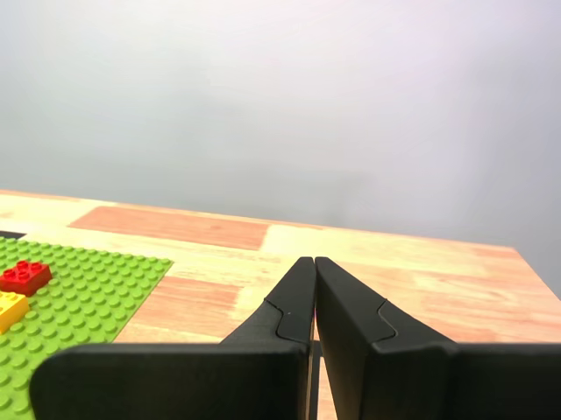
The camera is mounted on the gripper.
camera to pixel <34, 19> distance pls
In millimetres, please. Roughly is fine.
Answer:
949
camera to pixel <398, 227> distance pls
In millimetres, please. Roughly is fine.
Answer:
1083
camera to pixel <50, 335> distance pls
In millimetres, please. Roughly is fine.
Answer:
306
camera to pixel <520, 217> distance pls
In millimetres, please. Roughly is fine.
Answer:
1011
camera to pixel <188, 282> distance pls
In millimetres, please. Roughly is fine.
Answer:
395
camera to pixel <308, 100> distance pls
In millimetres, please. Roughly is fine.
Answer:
956
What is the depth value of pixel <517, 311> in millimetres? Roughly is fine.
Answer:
375
